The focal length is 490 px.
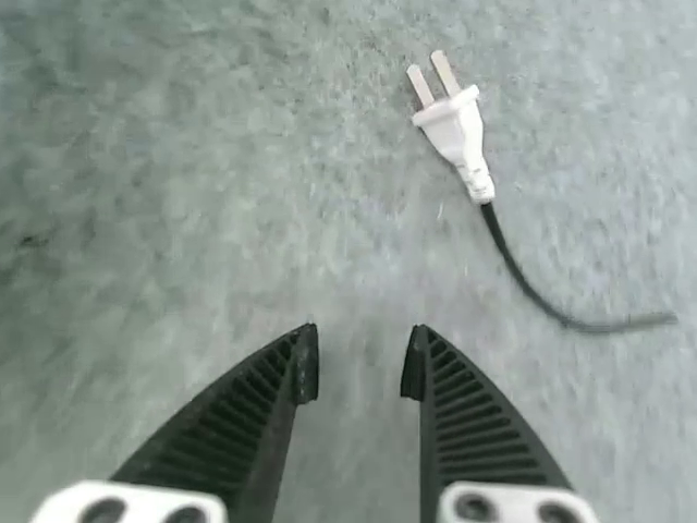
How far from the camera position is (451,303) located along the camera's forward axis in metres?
0.184

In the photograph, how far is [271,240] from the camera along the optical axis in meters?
0.154

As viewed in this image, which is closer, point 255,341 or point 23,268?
point 23,268

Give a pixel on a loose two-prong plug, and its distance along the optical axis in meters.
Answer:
(452, 121), 0.169 meters

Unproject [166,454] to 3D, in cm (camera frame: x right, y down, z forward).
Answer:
(-3.3, 3.2, 8.3)

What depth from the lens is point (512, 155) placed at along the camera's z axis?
20.8 centimetres

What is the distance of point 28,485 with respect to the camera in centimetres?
11.8

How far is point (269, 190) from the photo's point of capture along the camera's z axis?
15.5cm

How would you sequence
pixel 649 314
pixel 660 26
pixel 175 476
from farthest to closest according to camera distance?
pixel 660 26 → pixel 649 314 → pixel 175 476

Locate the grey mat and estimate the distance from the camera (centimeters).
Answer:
(164, 163), 14.2 centimeters

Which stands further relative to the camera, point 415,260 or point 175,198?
point 415,260

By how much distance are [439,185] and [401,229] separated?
0.084 feet

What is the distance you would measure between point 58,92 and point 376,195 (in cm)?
9.9

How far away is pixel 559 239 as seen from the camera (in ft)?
0.707

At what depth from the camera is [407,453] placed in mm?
168

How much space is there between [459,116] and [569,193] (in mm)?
82

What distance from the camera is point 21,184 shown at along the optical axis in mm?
125

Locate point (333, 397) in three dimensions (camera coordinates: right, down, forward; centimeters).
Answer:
(-0.8, 4.3, 15.8)

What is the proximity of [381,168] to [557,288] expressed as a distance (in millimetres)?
96
